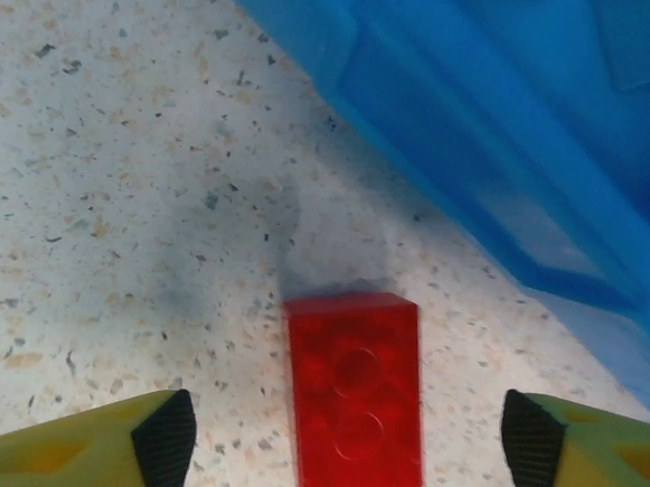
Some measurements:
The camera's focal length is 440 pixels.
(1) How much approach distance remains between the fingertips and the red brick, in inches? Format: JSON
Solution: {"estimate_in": 0.3}
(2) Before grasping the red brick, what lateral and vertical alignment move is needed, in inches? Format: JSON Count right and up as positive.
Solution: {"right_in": 0.1, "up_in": -0.4}
